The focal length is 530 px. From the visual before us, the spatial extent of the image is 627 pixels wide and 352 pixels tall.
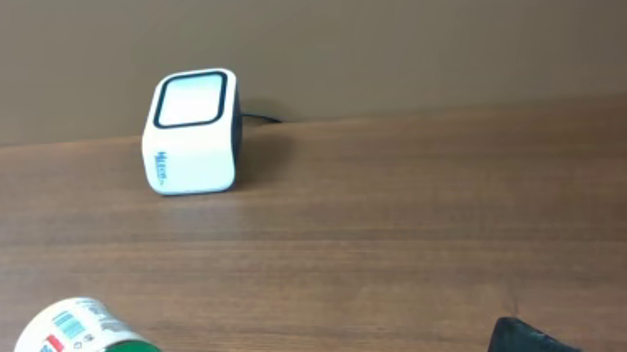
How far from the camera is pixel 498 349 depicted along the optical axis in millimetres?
99

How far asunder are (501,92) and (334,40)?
189 mm

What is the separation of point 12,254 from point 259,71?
0.326m

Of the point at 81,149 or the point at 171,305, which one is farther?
the point at 81,149

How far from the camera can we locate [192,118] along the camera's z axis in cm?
50.3

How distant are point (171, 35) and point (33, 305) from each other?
1.102ft

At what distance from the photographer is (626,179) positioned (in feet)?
1.506

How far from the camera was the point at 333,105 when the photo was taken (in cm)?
62.5

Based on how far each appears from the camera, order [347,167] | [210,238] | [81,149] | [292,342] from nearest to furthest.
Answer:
[292,342] < [210,238] < [347,167] < [81,149]

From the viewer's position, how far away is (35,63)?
2.012ft

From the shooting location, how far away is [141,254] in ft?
1.419

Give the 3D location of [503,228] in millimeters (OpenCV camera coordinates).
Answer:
(137, 38, 418)

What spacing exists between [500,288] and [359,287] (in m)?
0.088

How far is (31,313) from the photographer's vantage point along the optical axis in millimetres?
379

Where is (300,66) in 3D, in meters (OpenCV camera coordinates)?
(-0.016, -0.125, 0.602)

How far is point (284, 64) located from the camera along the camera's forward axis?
1.975 feet

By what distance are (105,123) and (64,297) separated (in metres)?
0.314

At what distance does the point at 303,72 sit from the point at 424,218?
0.804 ft

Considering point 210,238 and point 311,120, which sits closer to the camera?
point 210,238

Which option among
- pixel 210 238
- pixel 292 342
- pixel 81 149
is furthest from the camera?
pixel 81 149

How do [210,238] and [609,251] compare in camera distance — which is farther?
[210,238]

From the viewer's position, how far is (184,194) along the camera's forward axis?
51.2 centimetres

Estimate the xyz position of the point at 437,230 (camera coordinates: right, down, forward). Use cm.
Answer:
(9.2, 4.0, 42.5)
